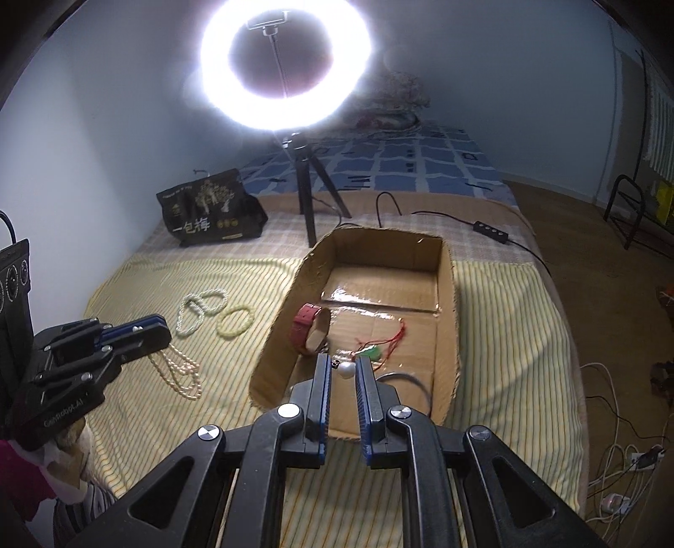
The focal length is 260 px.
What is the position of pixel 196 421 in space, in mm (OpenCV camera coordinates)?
(-173, 156, 252)

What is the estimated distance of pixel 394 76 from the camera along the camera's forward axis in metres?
0.766

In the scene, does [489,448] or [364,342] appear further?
[364,342]

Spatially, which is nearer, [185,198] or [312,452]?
[312,452]

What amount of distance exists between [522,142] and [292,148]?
1617 millimetres

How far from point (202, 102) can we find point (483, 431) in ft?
3.653

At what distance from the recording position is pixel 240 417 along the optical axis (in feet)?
0.835

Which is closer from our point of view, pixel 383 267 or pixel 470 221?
pixel 383 267

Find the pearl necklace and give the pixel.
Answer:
(179, 372)

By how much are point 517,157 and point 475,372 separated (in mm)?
1705

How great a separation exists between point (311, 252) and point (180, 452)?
298 millimetres

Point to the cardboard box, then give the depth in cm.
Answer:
[447,270], 29.3 cm

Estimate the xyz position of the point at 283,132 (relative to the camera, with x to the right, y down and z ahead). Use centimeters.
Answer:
(-9.5, -27.5, 37.8)

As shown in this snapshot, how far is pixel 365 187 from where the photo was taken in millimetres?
630

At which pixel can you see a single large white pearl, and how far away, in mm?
(348, 369), 126 mm

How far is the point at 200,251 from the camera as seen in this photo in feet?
1.652

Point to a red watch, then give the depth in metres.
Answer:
(307,327), 0.260 metres

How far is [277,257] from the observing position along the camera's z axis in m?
0.444

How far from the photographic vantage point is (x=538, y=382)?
0.222 m

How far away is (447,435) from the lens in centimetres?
7.2

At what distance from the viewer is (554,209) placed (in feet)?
3.578
